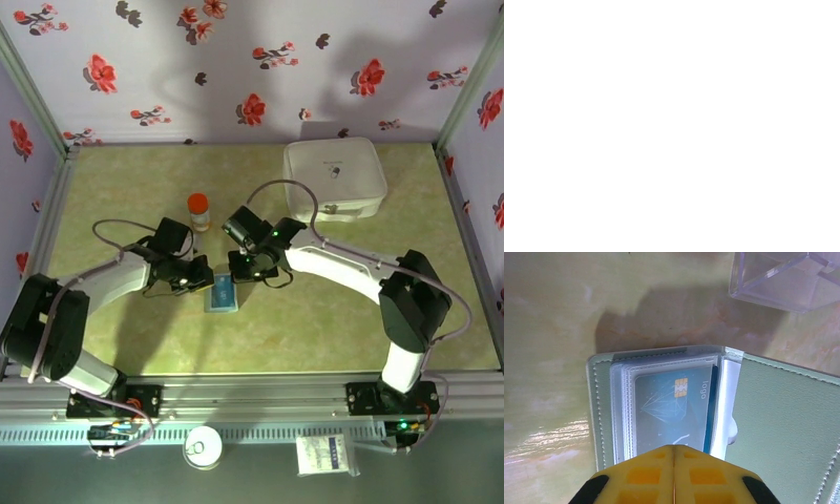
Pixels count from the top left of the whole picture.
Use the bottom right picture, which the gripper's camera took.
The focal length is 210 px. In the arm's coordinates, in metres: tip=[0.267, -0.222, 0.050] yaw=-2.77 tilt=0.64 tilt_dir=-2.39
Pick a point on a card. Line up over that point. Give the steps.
Card: at (667, 406)
Going straight down, the gripper lands at: (654, 424)
Gap right in the picture ≈ 0.008 m
Gap up in the picture ≈ 0.009 m
Picture right, in the arm's axes = (cos(yaw), sin(yaw)) = (cos(-2.77), sin(-2.77)) = (-0.932, -0.363)
Picture up, in the arm's axes = (-sin(yaw), cos(yaw)) = (0.363, -0.932)
Move = gap right × picture right + gap up × picture up = 0.008 × (-0.932, -0.363) + 0.009 × (0.363, -0.932) = (-0.004, -0.011) m
Target = tip + move = (0.267, -0.222) + (-0.004, -0.011) = (0.263, -0.233) m
Distance to move = √((-0.004)² + (-0.011)²) = 0.012 m
Lined up already (within 0.02 m)? 0.012 < 0.02, so yes
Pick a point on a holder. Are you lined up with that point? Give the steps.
Holder: at (782, 410)
Going straight down, the gripper lands at: (654, 424)
Gap right in the picture ≈ 0.046 m
Gap up in the picture ≈ 0.013 m
Picture right, in the arm's axes = (cos(yaw), sin(yaw)) = (cos(-2.77), sin(-2.77)) = (-0.932, -0.363)
Picture up, in the arm's axes = (-sin(yaw), cos(yaw)) = (0.363, -0.932)
Move = gap right × picture right + gap up × picture up = 0.046 × (-0.932, -0.363) + 0.013 × (0.363, -0.932) = (-0.038, -0.029) m
Target = tip + move = (0.267, -0.222) + (-0.038, -0.029) = (0.229, -0.251) m
Distance to move = √((-0.038)² + (-0.029)²) = 0.048 m
Lined up (within 0.02 m)? 0.048 ≥ 0.02, so no
